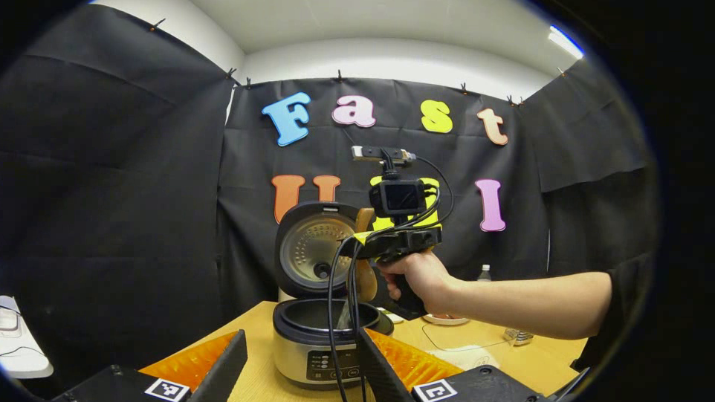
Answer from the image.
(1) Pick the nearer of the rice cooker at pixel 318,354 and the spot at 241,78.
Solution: Of the rice cooker at pixel 318,354 and the spot at 241,78, the shallower in depth is the rice cooker at pixel 318,354.
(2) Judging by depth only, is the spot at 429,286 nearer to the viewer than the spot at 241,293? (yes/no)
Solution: yes
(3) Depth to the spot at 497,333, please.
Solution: The distance from the camera to the spot at 497,333 is 500 millimeters.
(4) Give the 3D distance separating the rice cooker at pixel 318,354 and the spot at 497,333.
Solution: Between the rice cooker at pixel 318,354 and the spot at 497,333, the distance is 559 millimeters.
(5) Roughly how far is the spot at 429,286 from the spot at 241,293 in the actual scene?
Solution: From the spot at 429,286 to the spot at 241,293 it is 965 millimeters.
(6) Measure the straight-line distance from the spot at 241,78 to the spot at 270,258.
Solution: In the real scene, the spot at 241,78 and the spot at 270,258 are separated by 1204 millimeters, point to point.
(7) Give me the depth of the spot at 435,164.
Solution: The z-distance from the camera to the spot at 435,164 is 1094 millimeters.
